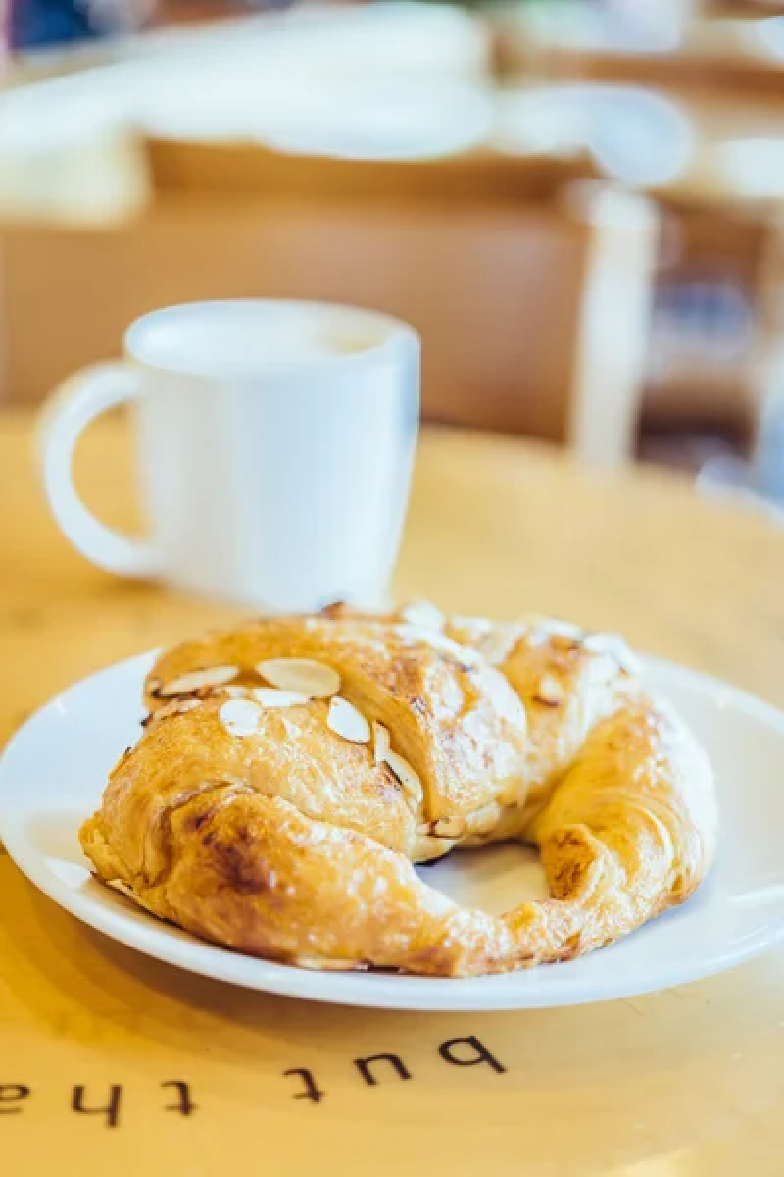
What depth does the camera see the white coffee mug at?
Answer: Estimated at 66.4 centimeters.
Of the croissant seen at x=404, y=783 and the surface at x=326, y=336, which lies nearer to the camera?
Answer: The croissant seen at x=404, y=783 is the nearer one.
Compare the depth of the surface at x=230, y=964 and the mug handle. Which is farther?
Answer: The mug handle is more distant.
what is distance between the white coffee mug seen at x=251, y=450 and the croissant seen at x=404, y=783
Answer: Around 20.1 centimeters.
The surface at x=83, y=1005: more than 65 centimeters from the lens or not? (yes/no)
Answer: no
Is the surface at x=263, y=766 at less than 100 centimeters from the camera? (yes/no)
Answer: yes
